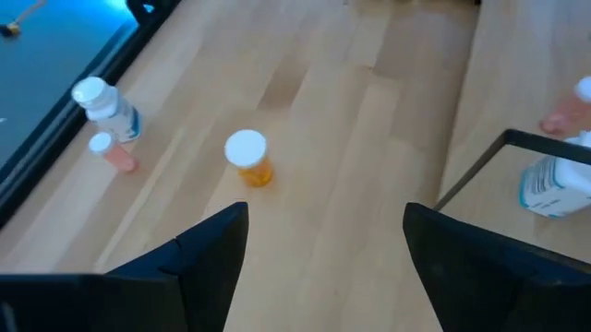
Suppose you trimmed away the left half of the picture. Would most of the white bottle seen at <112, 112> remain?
No.
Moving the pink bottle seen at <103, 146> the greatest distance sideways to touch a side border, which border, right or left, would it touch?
Right.
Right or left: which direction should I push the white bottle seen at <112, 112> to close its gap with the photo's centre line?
Right.
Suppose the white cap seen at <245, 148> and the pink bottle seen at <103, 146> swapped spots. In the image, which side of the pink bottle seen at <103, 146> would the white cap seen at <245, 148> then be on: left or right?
Left.
